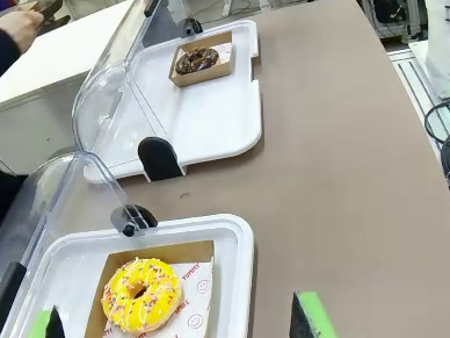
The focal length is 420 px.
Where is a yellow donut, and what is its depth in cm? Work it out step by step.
Location: (142, 292)
Edge pixels: (118, 327), (165, 264)
Size in pixels = √((165 - 118)² + (327 - 264)²) = 79 px
True size ≈ 9.0 cm
Distance = focal length · true size / size in pixels = 420 · 9.0 / 79 = 47.8 cm
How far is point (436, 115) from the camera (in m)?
0.695
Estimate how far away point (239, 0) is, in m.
3.222
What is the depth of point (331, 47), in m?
0.736
